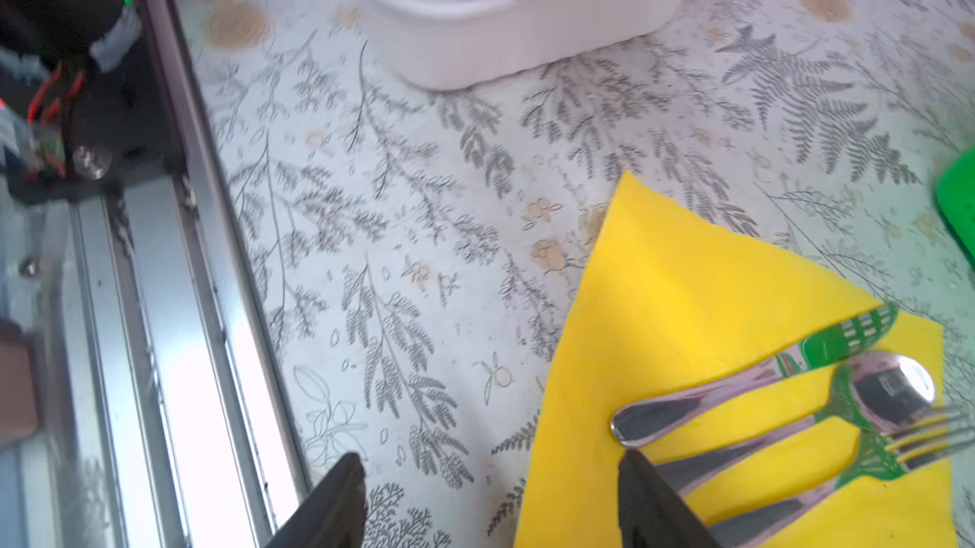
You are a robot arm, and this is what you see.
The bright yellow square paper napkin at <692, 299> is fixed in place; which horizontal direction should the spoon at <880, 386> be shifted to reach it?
left
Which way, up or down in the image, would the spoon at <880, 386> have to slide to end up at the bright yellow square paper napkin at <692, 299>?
up
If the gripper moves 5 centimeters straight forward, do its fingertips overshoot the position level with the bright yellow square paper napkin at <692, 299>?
no
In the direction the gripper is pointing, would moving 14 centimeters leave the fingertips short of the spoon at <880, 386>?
no
